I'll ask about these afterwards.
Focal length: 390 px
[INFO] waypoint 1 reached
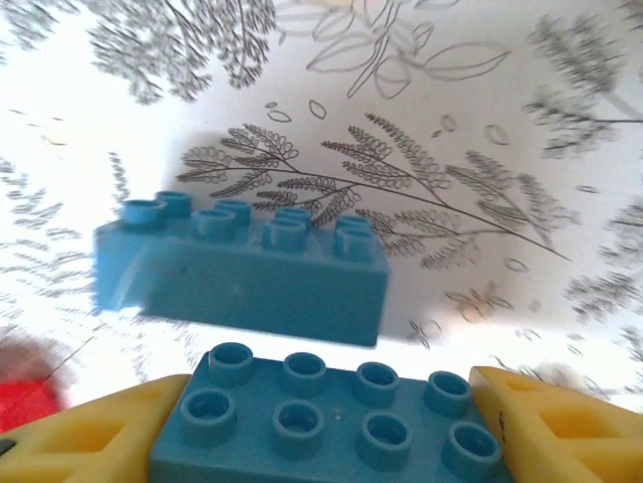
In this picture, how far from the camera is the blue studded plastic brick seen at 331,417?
7.7 cm
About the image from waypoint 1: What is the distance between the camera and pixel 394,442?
7.2 cm
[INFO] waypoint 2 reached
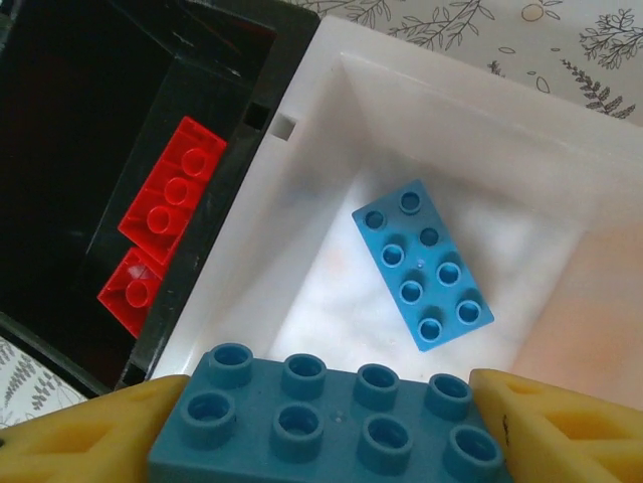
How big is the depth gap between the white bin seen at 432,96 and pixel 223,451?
4.5 cm
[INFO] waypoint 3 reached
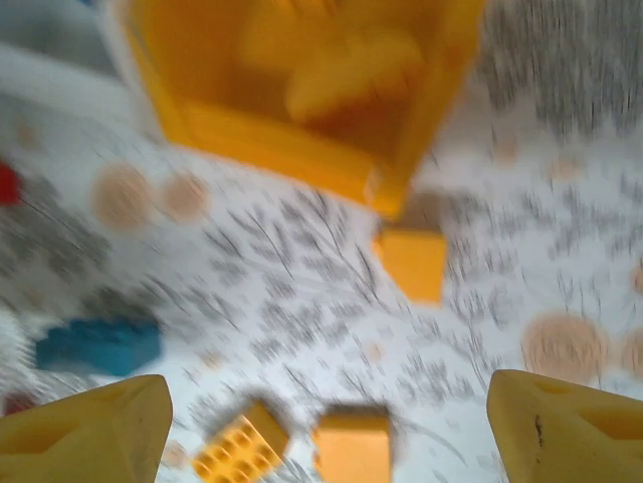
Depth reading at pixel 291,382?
22.6 cm
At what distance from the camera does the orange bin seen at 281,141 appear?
17.1 cm
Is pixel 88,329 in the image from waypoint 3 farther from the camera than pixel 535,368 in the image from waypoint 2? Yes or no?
yes
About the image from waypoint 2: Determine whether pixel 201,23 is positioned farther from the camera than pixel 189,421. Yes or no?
yes
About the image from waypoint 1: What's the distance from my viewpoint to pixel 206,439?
6.5 cm
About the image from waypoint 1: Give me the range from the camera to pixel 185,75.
10.3 cm
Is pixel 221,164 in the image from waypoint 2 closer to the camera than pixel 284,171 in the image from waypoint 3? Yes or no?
yes
